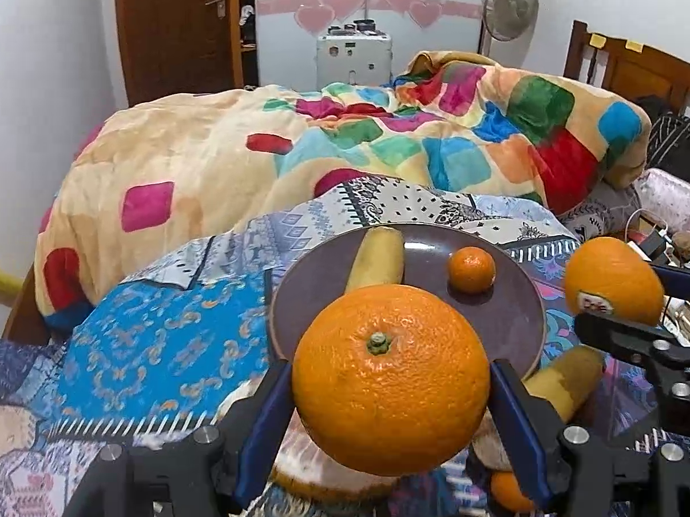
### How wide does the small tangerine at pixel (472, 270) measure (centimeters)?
3.8

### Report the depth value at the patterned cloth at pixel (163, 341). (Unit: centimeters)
23.0

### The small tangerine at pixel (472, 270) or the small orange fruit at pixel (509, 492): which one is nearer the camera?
small orange fruit

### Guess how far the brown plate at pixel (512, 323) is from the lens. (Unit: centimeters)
24.2

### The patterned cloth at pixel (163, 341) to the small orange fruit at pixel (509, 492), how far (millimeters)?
258

